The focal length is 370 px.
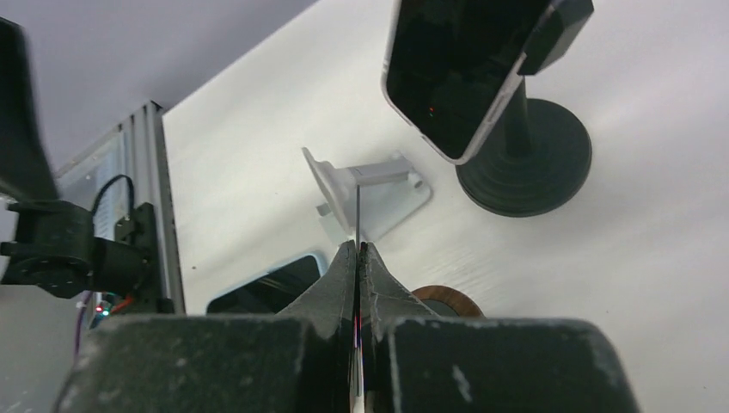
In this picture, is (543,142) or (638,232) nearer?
(638,232)

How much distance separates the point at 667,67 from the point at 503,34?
0.26 meters

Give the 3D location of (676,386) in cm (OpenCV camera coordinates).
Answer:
(20.2, 11.5, 23.7)

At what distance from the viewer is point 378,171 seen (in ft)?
1.09

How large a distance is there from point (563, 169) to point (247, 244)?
1.083 ft

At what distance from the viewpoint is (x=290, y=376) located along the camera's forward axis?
32mm

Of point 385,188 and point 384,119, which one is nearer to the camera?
point 385,188

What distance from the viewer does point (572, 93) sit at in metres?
0.33

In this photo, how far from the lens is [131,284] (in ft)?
1.47

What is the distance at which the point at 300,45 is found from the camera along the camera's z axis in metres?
0.52

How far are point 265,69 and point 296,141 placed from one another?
0.15 m

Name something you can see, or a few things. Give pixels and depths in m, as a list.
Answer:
- phone (460, 69): 0.179 m

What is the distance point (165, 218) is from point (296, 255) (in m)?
0.23

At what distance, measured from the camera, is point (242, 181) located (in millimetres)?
467

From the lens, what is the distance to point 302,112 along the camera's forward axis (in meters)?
0.47

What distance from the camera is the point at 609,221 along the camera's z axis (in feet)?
0.94

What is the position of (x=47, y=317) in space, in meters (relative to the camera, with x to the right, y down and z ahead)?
(-0.453, 0.158, 0.529)

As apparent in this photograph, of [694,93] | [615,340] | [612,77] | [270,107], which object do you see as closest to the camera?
[615,340]
